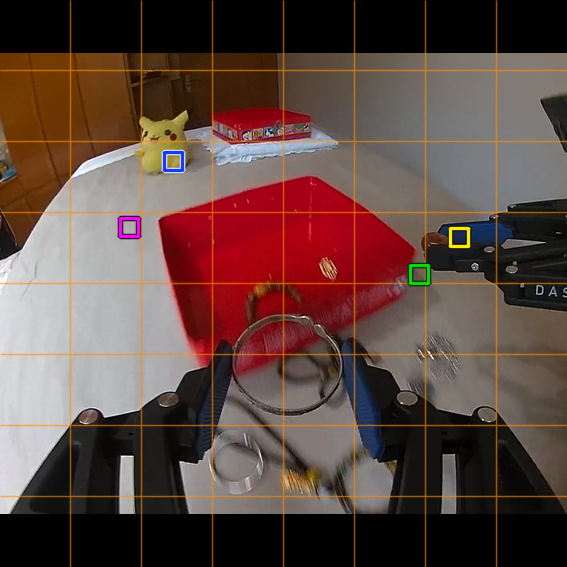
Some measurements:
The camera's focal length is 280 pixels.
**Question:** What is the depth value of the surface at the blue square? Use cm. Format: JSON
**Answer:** {"answer_cm": 62.2}

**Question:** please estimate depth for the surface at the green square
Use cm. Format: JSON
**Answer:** {"answer_cm": 35.3}

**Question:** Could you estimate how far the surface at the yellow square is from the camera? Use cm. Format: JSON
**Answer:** {"answer_cm": 17.9}

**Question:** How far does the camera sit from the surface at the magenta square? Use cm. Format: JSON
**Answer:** {"answer_cm": 46.1}

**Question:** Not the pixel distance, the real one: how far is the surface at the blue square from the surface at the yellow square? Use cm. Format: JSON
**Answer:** {"answer_cm": 66.2}

